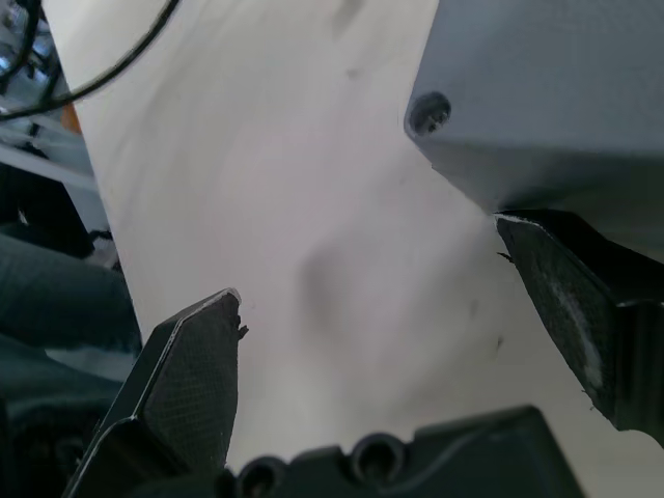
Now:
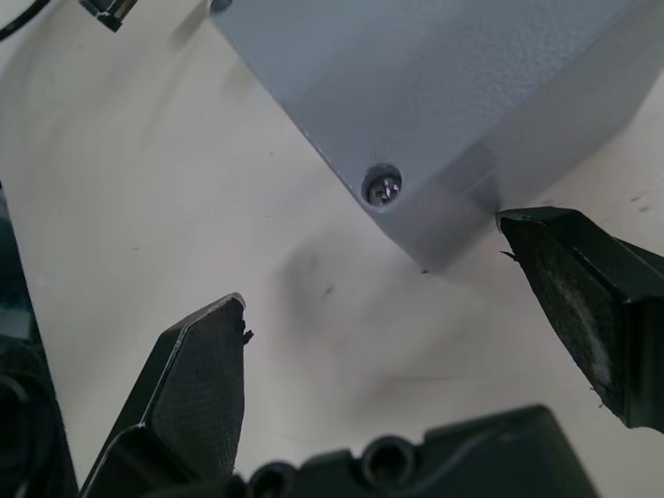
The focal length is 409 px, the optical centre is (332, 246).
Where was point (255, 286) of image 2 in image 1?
[410, 390]
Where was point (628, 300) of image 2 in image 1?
on the gripper
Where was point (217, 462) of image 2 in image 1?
on the gripper
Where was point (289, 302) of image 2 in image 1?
[458, 409]
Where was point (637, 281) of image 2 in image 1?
on the gripper
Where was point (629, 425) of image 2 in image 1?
on the gripper
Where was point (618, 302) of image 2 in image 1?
on the gripper
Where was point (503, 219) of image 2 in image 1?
on the gripper
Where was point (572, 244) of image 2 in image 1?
on the gripper
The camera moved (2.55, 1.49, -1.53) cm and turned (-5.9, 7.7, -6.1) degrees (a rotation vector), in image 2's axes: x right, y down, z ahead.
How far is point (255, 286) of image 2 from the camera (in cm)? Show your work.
In image 1: (410, 390)
Lens distortion: small
Without the rotation = (410, 390) rotated by (5.9, -7.7, 6.1) degrees = (340, 347)
Shift in x = 340 - 255 = 85 px
Pixels from centre = 340 - 332 = 8 px
Depth = (focal length · move right - pixels from centre · move ahead) / shift = (409 · 2.55 - 8 · (-1.53)) / 85 = (1042.95 - (-12.24)) / 85 = 1055.19 / 85 = 12.4 cm
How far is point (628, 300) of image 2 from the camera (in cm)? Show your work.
In image 1: it moves with the camera, so can't triangulate
Estimated depth ≈ 6.0 cm
